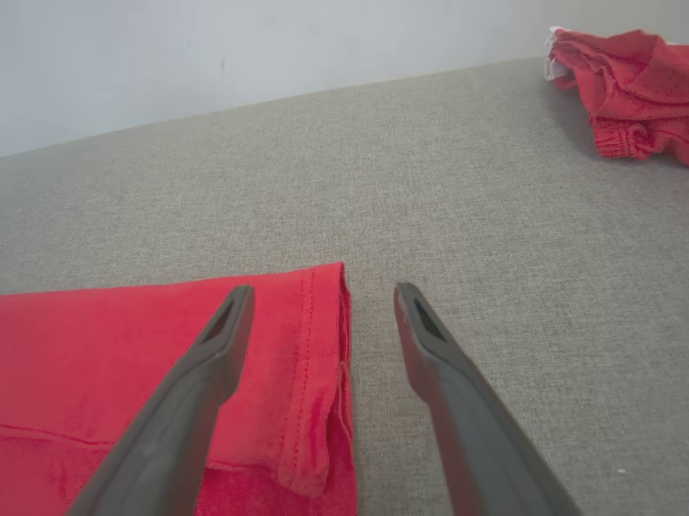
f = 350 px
- farther from camera: the point at column 433, row 292 than the point at column 235, row 342?
= yep
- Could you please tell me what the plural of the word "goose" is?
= Geese
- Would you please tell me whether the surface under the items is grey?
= Yes, it is grey
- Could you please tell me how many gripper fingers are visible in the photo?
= Two gripper fingers
- Report the depth value at the spot at column 680, row 93. In millimeters, please. Roughly is fine.
= 181
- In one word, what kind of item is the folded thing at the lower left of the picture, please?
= Cloth
